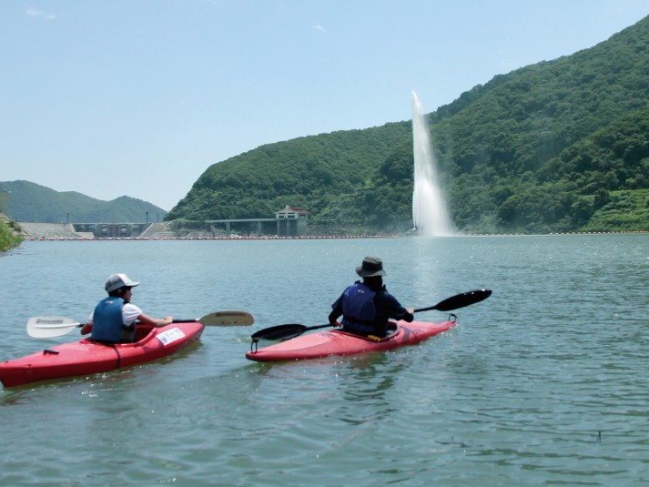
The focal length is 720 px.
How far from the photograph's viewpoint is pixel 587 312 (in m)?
23.0

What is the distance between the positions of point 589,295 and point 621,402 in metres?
17.8

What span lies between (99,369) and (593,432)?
903 cm

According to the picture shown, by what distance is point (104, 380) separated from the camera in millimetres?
13739

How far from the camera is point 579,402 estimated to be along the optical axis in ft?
38.0

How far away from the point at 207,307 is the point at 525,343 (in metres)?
14.8

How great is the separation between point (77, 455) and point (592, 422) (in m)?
7.19

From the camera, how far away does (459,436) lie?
10.0 metres

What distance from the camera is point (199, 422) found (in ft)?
35.6

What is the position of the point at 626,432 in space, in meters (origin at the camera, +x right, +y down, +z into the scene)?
(4.18, 2.62, 9.93)

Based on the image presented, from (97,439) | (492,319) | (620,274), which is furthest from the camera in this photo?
(620,274)

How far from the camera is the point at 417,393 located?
41.1 feet

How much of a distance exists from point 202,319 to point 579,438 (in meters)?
9.70

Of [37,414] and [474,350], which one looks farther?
[474,350]

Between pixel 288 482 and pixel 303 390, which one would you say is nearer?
pixel 288 482

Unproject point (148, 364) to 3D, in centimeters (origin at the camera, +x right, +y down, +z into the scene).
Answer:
(-373, 257, 1526)

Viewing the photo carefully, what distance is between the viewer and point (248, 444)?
9773 mm

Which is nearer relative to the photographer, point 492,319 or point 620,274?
point 492,319

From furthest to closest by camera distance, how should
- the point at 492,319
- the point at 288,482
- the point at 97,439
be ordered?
the point at 492,319 → the point at 97,439 → the point at 288,482

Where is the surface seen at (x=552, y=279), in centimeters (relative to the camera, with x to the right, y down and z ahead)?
(1171, 183, 3698)

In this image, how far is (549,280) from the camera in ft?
118

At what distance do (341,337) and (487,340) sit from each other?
441cm

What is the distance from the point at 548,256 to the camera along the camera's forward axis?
6136 centimetres
